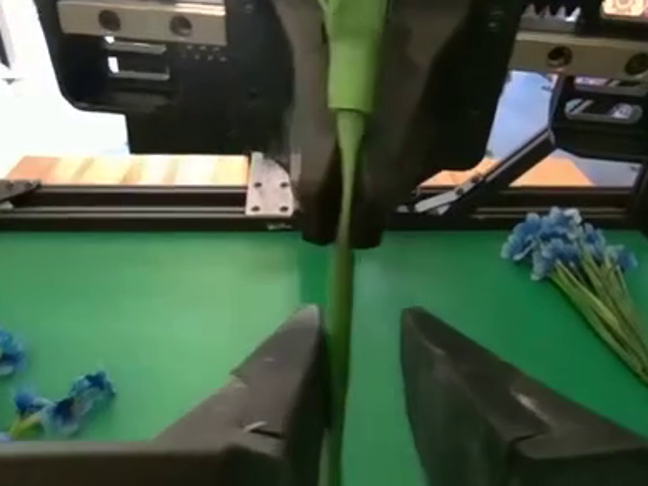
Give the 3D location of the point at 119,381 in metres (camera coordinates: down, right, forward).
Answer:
(0.103, -0.151, 0.394)

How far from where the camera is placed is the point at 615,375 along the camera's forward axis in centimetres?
42.6

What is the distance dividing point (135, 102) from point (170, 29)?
0.025 m

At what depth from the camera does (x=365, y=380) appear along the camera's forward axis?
16.04 inches

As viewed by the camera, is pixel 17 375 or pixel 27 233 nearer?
pixel 17 375

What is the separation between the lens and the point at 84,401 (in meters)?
0.368

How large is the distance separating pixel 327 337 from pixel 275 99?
81mm

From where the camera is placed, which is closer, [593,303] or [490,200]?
[593,303]

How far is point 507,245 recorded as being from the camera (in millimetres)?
545

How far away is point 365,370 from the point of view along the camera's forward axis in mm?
415

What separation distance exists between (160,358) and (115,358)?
0.034 m

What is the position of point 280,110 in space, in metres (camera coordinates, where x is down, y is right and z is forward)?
(-0.037, -0.012, 0.149)

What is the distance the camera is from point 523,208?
2.008 ft

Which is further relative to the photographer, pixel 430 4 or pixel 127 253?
pixel 127 253

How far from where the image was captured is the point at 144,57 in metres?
0.162

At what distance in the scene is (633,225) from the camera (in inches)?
23.93

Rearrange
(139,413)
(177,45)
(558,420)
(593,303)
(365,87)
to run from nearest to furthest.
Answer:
(558,420)
(365,87)
(177,45)
(139,413)
(593,303)

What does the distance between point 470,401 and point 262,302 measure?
41.6cm

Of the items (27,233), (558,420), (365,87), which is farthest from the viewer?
(27,233)

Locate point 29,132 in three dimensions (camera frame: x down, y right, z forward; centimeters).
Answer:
(-56.7, -150.9, 270.9)

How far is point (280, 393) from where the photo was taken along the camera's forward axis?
68mm

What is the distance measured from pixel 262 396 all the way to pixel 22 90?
3707 millimetres

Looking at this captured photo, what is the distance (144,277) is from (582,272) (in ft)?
1.355
